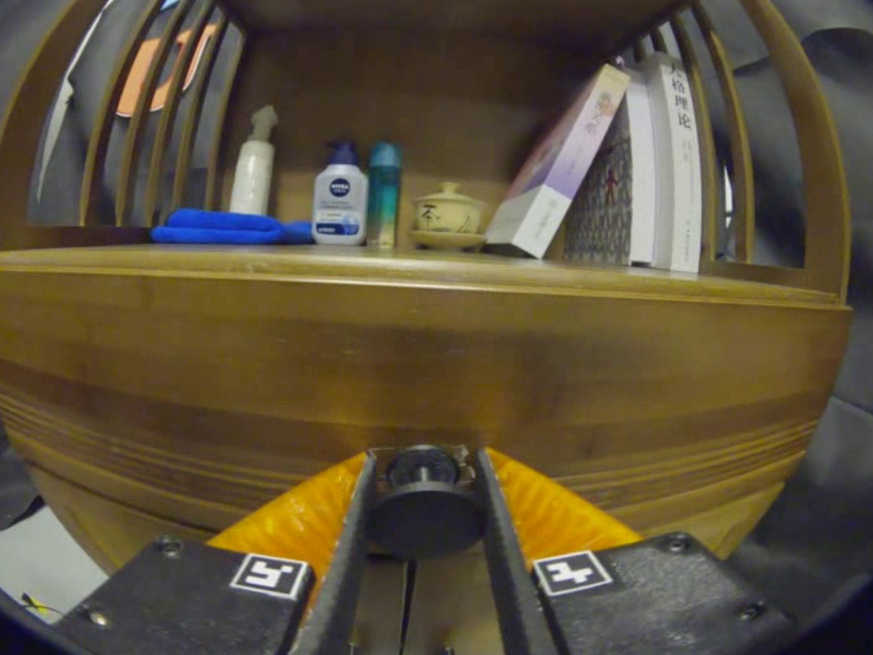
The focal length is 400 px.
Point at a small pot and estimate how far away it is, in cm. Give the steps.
Location: (450, 211)
Edge pixels: (415, 207), (484, 207)
Size in pixels = 484 - 415 = 69 px
True size ≈ 7.4 cm
Depth = focal length · true size / size in pixels = 400 · 7.4 / 69 = 42.9 cm
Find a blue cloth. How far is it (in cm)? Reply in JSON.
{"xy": [195, 226], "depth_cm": 32.2}
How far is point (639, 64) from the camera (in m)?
0.30
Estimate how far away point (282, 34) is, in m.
0.42
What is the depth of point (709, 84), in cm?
25.2
